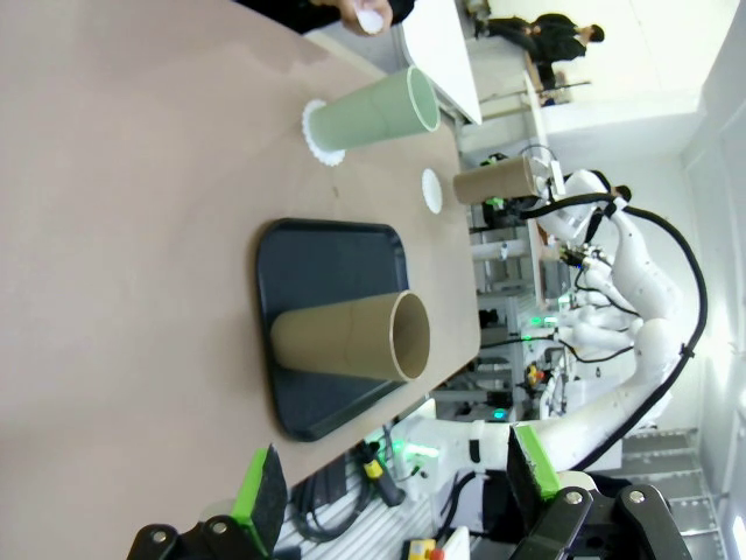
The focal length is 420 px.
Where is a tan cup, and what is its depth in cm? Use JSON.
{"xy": [374, 337], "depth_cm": 36.6}
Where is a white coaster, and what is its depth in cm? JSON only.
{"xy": [330, 158], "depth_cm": 57.8}
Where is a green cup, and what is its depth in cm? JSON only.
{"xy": [398, 107], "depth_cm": 46.9}
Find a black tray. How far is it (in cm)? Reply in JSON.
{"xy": [311, 261], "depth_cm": 52.6}
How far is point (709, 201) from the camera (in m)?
3.26
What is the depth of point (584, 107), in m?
3.06
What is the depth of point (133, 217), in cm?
32.1
